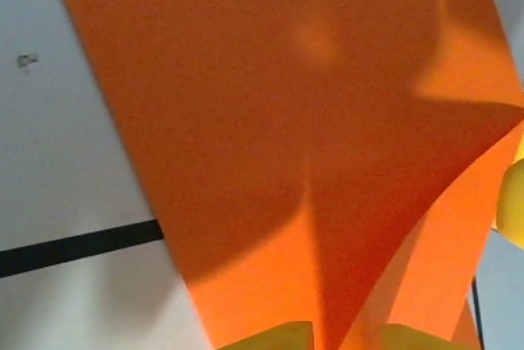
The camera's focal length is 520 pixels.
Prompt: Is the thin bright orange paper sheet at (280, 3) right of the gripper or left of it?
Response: Left, that's it.

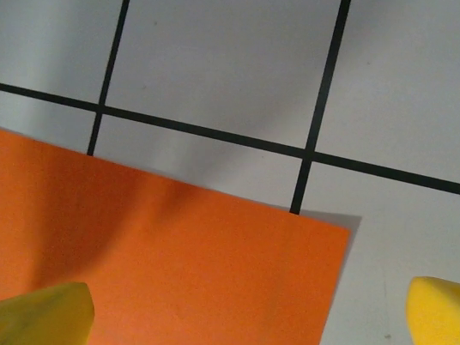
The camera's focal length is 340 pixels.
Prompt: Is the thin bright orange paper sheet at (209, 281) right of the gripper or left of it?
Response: Left, that's it.

